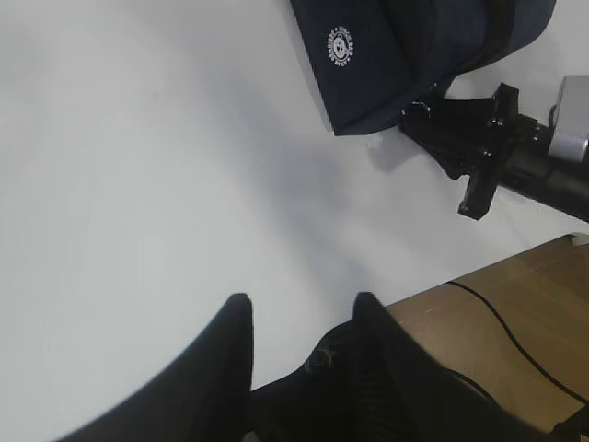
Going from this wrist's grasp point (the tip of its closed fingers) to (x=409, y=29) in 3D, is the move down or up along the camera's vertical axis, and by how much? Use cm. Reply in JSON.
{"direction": "up", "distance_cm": 16.4}

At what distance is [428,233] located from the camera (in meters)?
0.490

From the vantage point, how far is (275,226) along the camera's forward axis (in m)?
0.452

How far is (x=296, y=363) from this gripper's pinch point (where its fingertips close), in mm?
341

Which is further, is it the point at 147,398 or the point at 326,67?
the point at 326,67

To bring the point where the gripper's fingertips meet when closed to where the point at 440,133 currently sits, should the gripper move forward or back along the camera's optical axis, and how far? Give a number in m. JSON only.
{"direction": "forward", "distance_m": 0.256}

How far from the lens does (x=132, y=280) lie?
41.4 centimetres

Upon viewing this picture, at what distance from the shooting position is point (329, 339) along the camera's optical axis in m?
0.449

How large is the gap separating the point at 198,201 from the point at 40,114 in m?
0.161

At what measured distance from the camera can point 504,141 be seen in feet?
1.082

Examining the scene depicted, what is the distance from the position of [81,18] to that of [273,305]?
331 mm

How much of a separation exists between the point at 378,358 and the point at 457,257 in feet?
1.440

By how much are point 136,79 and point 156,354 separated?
0.849 feet

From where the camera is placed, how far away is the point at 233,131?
456 mm

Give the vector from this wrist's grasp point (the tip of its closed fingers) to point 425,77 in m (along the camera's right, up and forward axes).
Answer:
(0.099, 0.130, 0.229)

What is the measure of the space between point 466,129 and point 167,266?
0.286 m

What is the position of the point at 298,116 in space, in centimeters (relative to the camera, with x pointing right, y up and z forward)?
(0.4, 9.4, 47.4)

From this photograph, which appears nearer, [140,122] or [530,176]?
[530,176]

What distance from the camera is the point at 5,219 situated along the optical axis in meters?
0.396

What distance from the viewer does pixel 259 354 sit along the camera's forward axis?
43.2 centimetres

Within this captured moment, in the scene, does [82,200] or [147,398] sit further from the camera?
[82,200]

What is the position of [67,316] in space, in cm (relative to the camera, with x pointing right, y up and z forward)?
(-19.7, -9.6, 39.7)

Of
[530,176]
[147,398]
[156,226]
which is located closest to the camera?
[147,398]

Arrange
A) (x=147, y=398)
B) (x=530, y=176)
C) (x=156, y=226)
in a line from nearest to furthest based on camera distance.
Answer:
(x=147, y=398) → (x=530, y=176) → (x=156, y=226)

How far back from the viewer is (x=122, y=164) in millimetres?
426

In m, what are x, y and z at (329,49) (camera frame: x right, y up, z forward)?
(0.034, 0.149, 0.431)

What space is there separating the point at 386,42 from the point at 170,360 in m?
0.332
